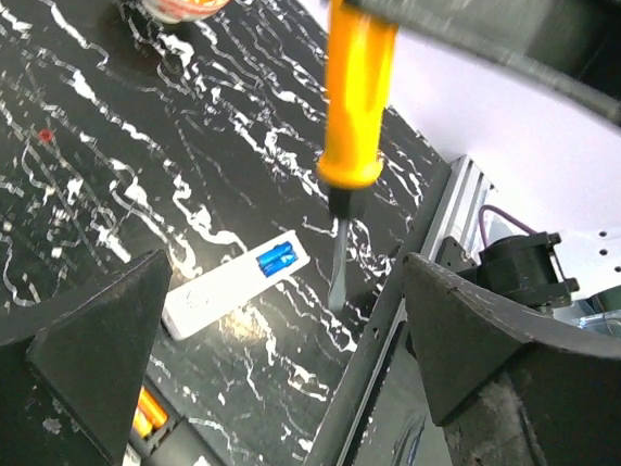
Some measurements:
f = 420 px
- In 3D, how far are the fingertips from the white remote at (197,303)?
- The Euclidean distance from the gripper fingertips to the white remote at (197,303) is 0.20 meters.
